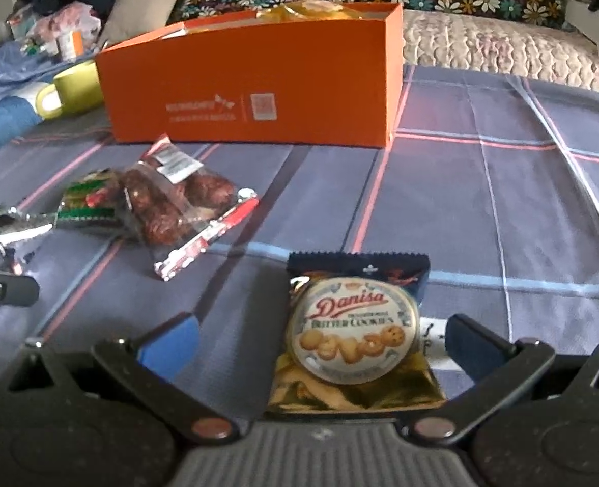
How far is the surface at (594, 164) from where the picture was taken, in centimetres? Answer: Looks like 24.8 centimetres.
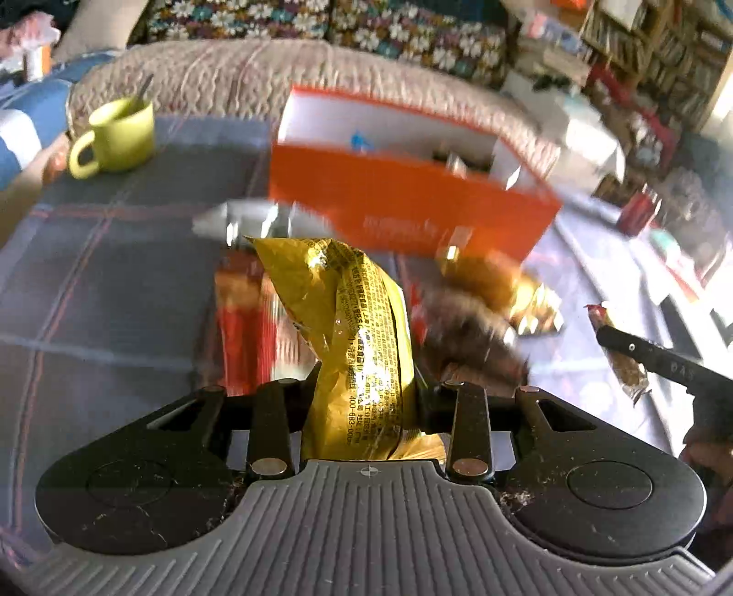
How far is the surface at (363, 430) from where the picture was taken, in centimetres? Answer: Looks like 10.1 centimetres.
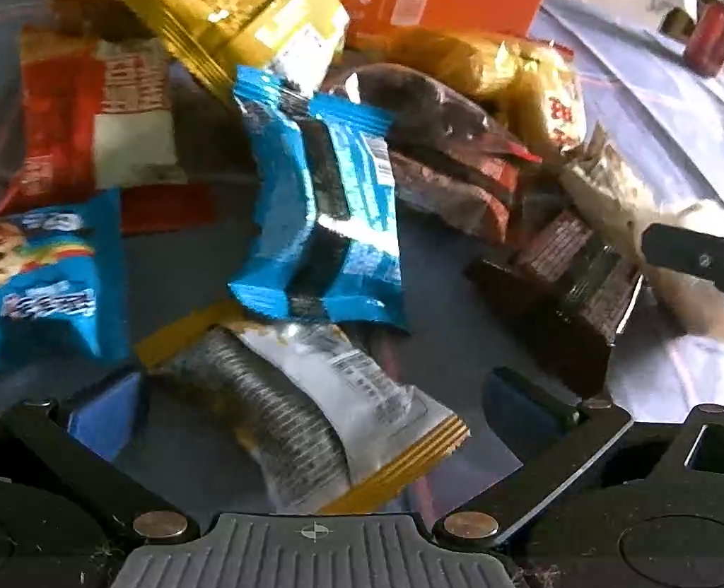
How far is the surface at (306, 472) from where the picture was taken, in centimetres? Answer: Looks like 13.3 centimetres.
